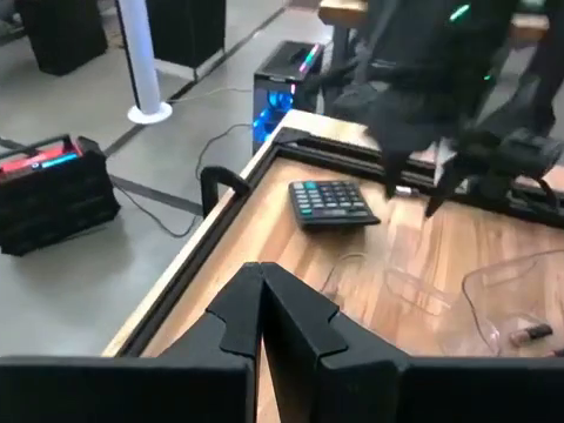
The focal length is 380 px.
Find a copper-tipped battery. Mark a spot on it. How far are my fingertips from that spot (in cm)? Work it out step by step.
Where the fingertips would meet: pixel (264, 281), depth ≈ 11.0 cm
Copper-tipped battery: pixel (523, 336), depth ≈ 46.8 cm
Ahead = object depth - fingertip depth = 46.8 - 11.0 = 35.8 cm
Right of the fingertips ≈ 35.6 cm
Down from the fingertips ≈ 13.2 cm
Straight-line distance = √(ahead² + right² + down²) = √(35.8² + 35.6² + 13.2²) = 52.2 cm
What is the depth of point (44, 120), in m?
2.832
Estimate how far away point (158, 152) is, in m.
2.470
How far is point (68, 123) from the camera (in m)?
2.789
